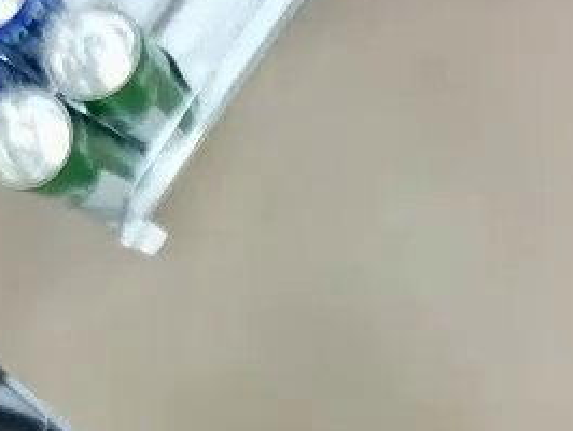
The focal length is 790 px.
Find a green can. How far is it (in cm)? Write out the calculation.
Location: (102, 63)
Edges: (84, 104), (146, 37)
Size in pixels = √((146 - 84)² + (104 - 37)²) = 91 px
Actual size ≈ 4.5 cm
Depth = focal length · actual size / size in pixels = 790 · 4.5 / 91 = 39.1 cm
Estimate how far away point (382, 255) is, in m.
0.49
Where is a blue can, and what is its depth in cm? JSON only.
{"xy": [1, 3], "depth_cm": 38.0}
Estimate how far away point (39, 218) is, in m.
0.53
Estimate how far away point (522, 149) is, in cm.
46.8
